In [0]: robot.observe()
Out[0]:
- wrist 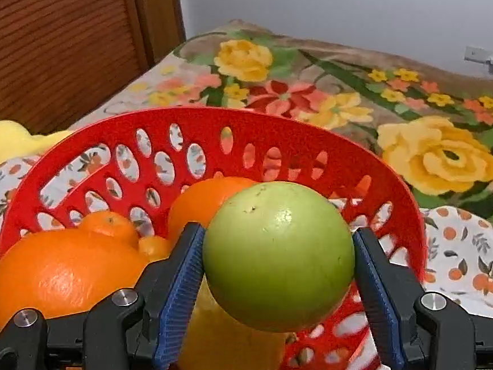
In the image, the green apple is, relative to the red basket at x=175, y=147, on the right.
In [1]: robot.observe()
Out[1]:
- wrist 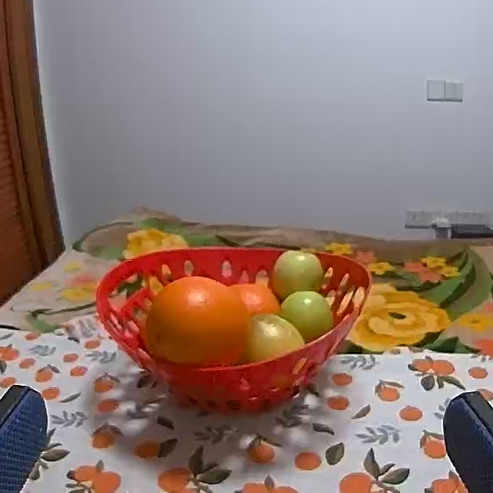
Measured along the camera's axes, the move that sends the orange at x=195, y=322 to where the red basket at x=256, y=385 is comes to 43 millimeters right, 52 millimeters down and 22 millimeters forward.
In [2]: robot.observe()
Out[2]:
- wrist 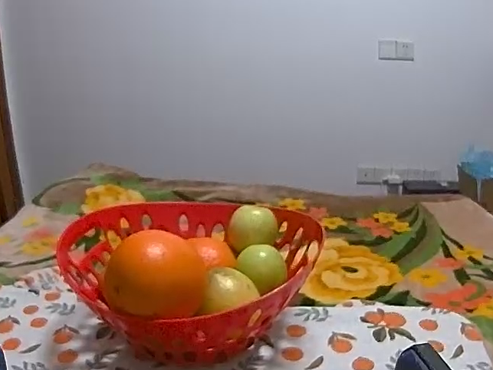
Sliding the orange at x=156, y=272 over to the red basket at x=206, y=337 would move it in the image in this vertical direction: down.
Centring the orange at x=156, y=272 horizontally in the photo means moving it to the right.
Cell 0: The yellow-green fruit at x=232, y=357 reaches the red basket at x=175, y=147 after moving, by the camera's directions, 64 millimeters left, 94 millimeters up and 142 millimeters forward.
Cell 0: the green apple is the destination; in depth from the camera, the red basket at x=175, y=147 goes closer
